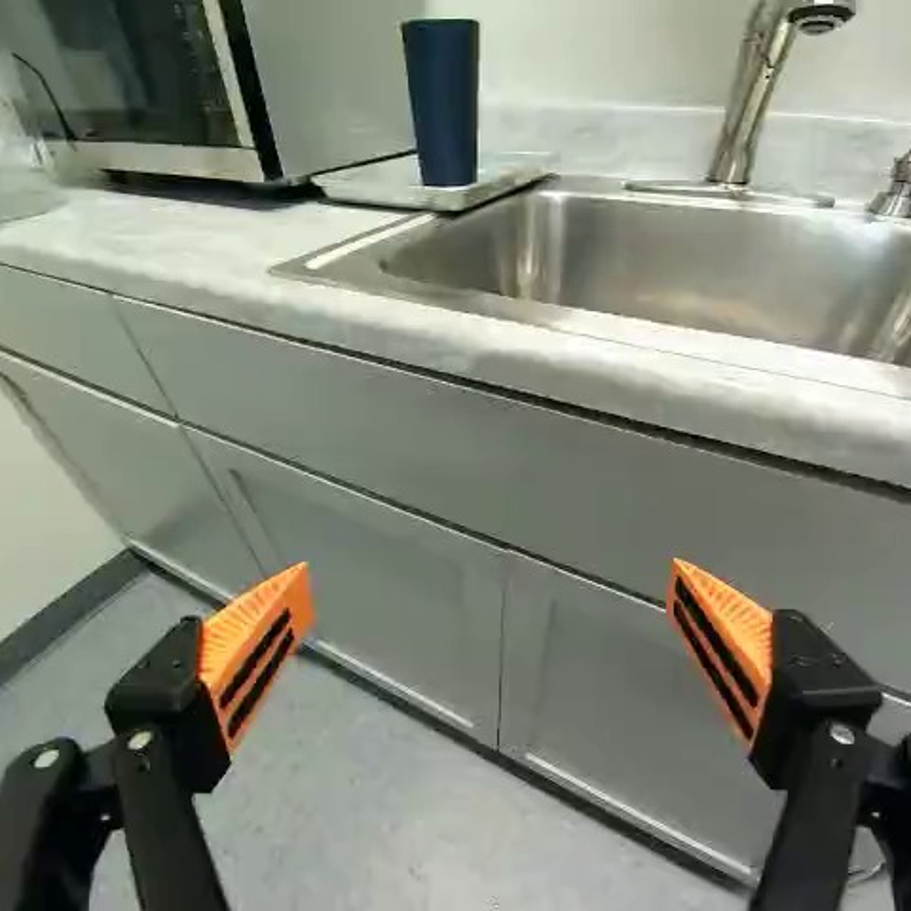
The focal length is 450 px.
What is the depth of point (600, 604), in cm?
41.6
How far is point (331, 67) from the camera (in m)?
0.56
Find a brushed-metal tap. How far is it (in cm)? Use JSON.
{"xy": [775, 23], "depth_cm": 46.2}
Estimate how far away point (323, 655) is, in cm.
102.7
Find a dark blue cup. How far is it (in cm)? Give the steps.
Pixel: (441, 46)
Edges: (412, 102), (477, 102)
Size in the image = 477 − 412 = 65 px
Actual size ≈ 7.4 cm
Depth = focal length × actual size ÷ size in the image = 450 × 7.4 ÷ 65 = 51.2 cm
